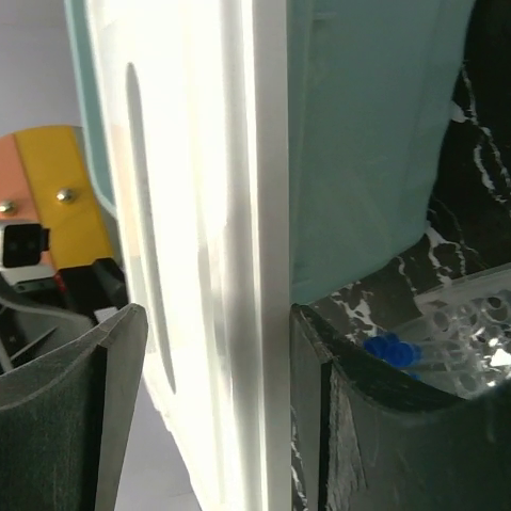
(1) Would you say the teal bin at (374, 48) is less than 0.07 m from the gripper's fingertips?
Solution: No
